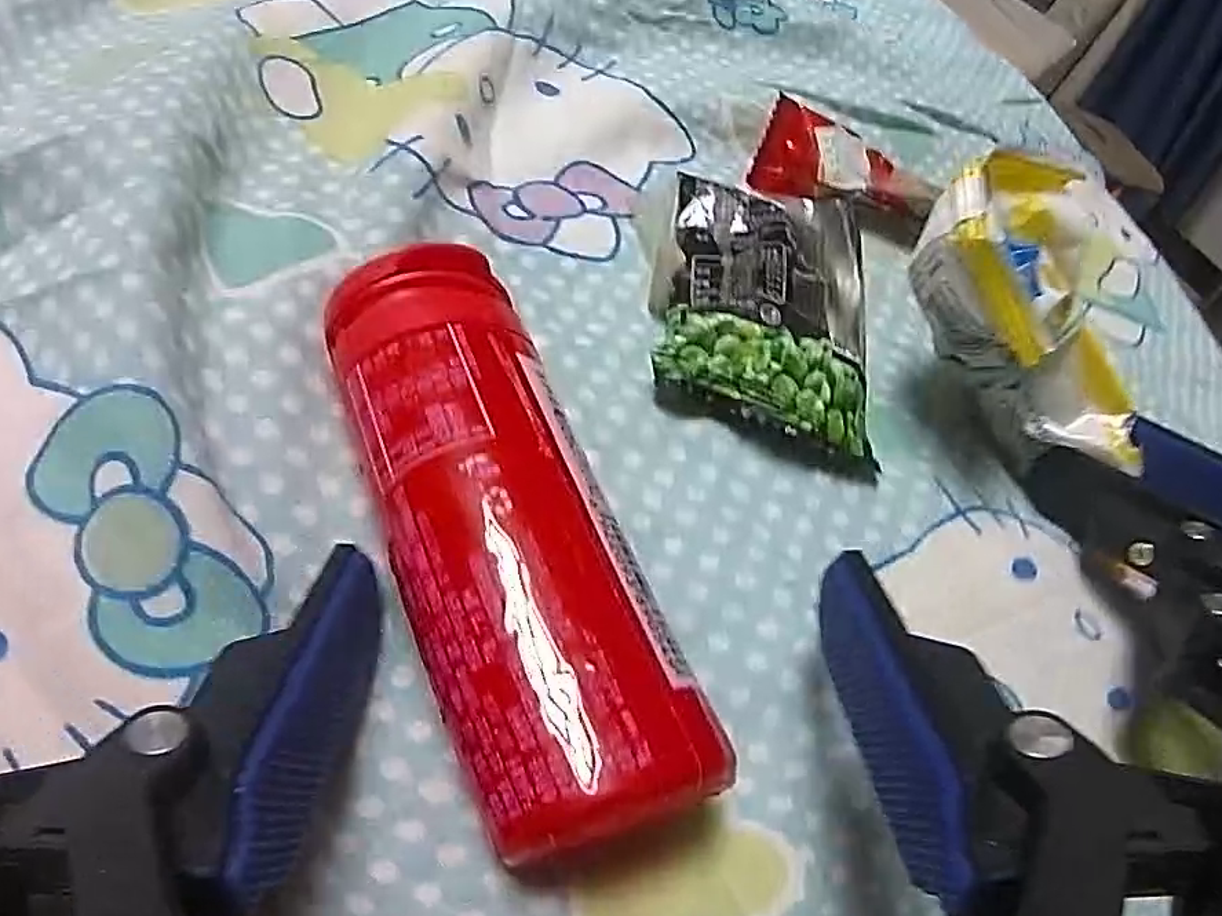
Question: If a fog effect that thickens with distance were added to this image, which of the small black-and-green pea snack packet seen at (758, 280) or the glossy red plastic cylindrical bottle seen at (582, 727) would look more washed out?
[a] the glossy red plastic cylindrical bottle
[b] the small black-and-green pea snack packet
Answer: b

Question: Towing the glossy red plastic cylindrical bottle seen at (582, 727) and the small black-and-green pea snack packet seen at (758, 280) away from the lens together, is the glossy red plastic cylindrical bottle seen at (582, 727) the trailing one?
[a] yes
[b] no
Answer: a

Question: Scanning upward from the bottom edge of the image, which of the glossy red plastic cylindrical bottle seen at (582, 727) or the small black-and-green pea snack packet seen at (758, 280) do you hit last?
[a] the small black-and-green pea snack packet
[b] the glossy red plastic cylindrical bottle
Answer: a

